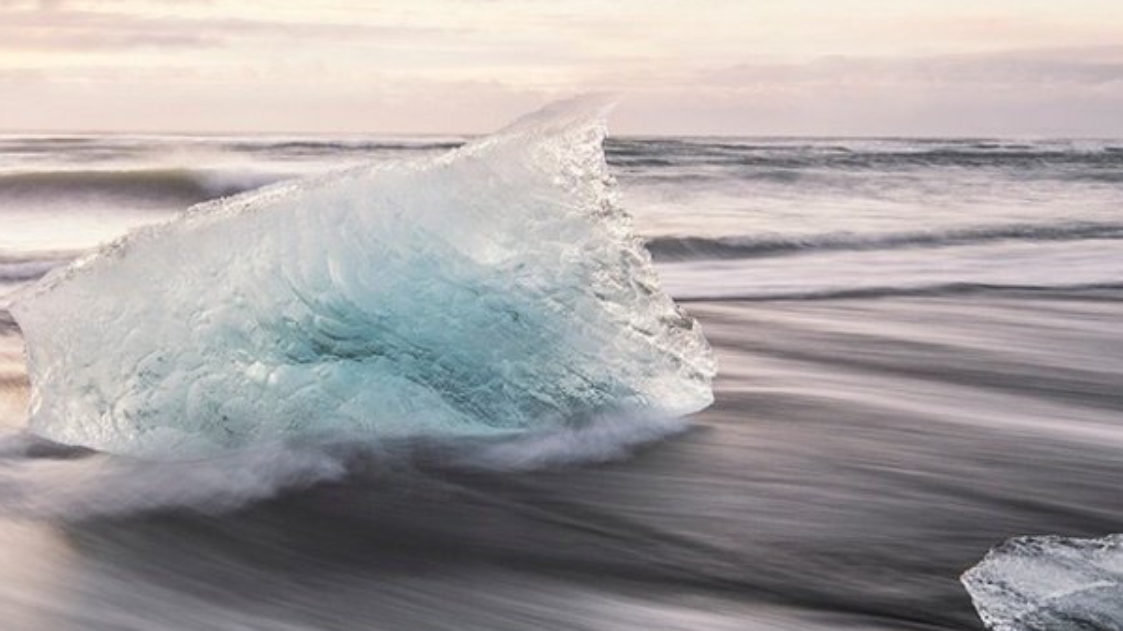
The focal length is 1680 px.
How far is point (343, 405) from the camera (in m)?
4.06
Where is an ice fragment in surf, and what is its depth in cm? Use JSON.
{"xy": [373, 311], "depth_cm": 401.2}
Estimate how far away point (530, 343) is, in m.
4.14
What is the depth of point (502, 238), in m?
4.01
